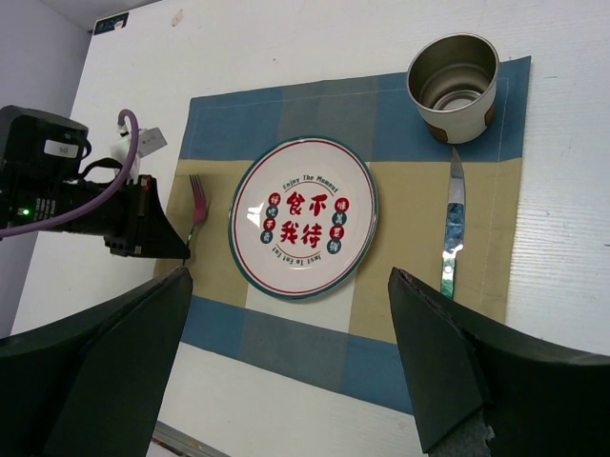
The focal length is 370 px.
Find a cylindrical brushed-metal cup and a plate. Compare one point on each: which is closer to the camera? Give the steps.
Cylindrical brushed-metal cup: pixel (452, 75), depth ~ 38.1 cm
Plate: pixel (303, 207), depth ~ 46.3 cm
Comparison: 38.1 < 46.3
Closer: cylindrical brushed-metal cup
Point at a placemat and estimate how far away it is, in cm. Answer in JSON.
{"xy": [331, 342], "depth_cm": 41.3}
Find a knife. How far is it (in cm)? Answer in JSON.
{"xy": [456, 205], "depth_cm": 38.3}
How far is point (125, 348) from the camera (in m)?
0.095
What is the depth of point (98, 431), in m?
0.084
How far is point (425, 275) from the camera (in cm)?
38.2
